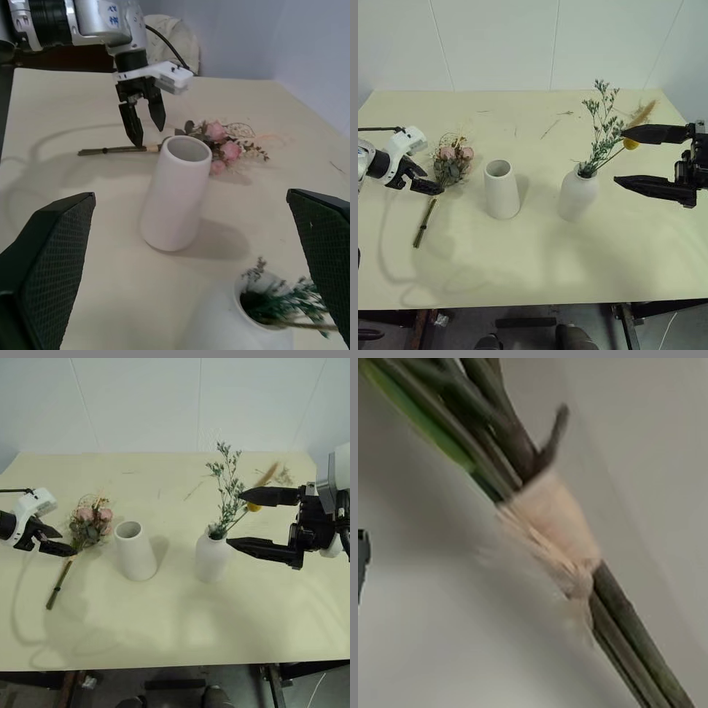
Looking through the camera, the tan wrap at column 546, row 533 is about 14.1 cm away.
Pixel column 542, row 650 lies at roughly 15.6 cm from the camera.
The 3D distance between pixel column 542, row 650 and the tan wrap at column 546, row 533 comes to 3.0 cm.
The picture puts pixel column 701, row 424 at a depth of 14.9 cm.
The distance between the lens and pixel column 503, row 689 is 15.8 cm.
